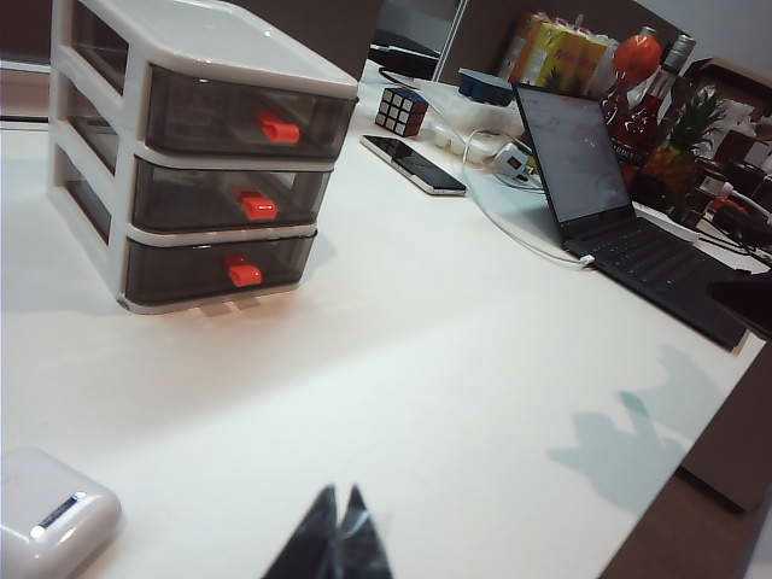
Measured left/right from the fingertips, the drawer at (x=199, y=115) sits 93 millimetres left.
In the gripper's forward direction, the gap from the tips to the drawer at (x=199, y=115) measures 222 millimetres.
